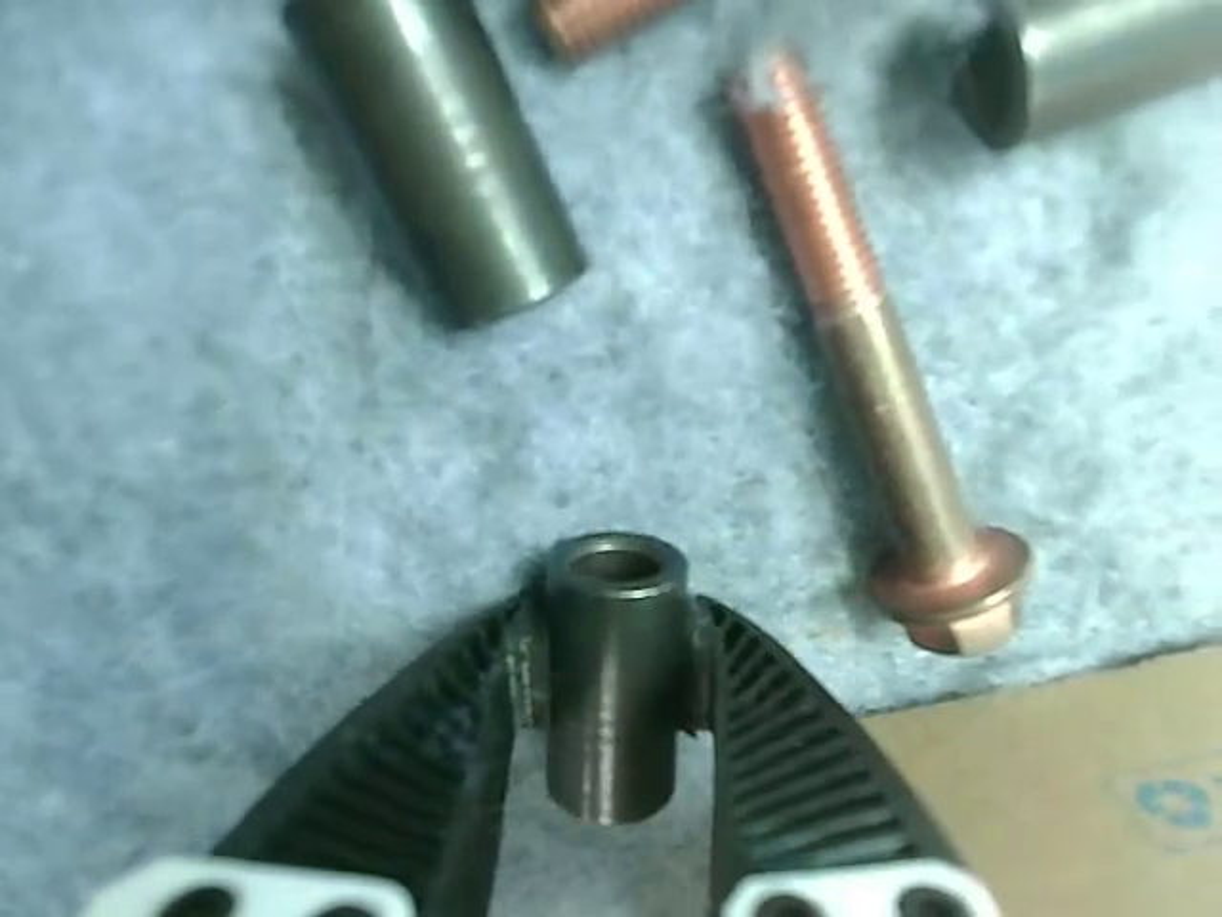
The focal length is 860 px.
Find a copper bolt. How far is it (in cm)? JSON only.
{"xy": [881, 383], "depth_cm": 9.8}
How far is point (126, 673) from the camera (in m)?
0.117
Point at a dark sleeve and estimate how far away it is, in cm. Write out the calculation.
Location: (615, 671)
Endpoints: (619, 533), (619, 822)
Span in pixels = 822 - 533 = 289 px
Physical span ≈ 3.6 cm
Depth = focal length · physical span / span in pixels = 860 · 3.6 / 289 = 10.7 cm
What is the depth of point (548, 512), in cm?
11.0
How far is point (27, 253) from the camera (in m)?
0.096
